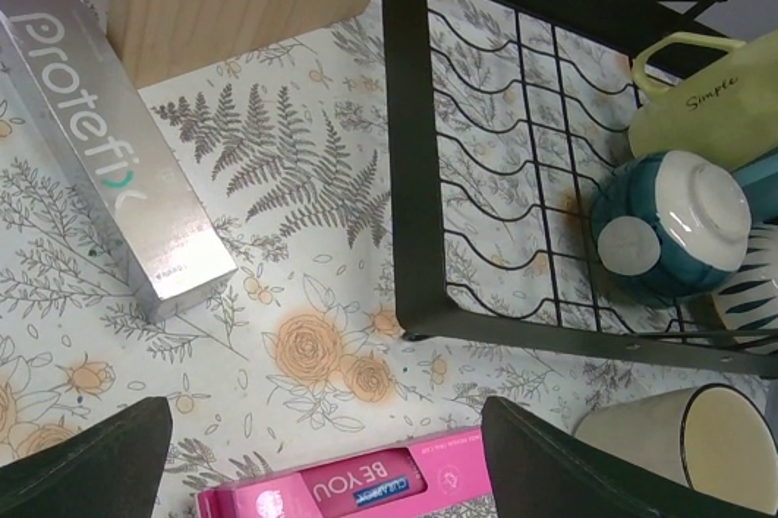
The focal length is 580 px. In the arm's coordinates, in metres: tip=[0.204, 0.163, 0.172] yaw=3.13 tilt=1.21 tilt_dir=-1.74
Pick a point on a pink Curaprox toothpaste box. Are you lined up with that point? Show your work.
Pink Curaprox toothpaste box: at (274, 517)
Going straight down, the gripper lands at: (203, 464)
Gap right in the picture ≈ 0.028 m
Gap up in the picture ≈ -0.026 m
Picture right, in the arm's axes = (cos(yaw), sin(yaw)) = (cos(3.13), sin(3.13)) = (-1.000, 0.012)
Picture up, in the arm's axes = (-sin(yaw), cos(yaw)) = (-0.012, -1.000)
Move = gap right × picture right + gap up × picture up = 0.028 × (-1.000, 0.012) + (-0.026) × (-0.012, -1.000) = (-0.028, 0.026) m
Target = tip + move = (0.204, 0.163) + (-0.028, 0.026) = (0.176, 0.189) m
Length of the move = √((-0.028)² + 0.026²) = 0.038 m
Lined up (within 0.02 m)? 0.038 ≥ 0.02, so no
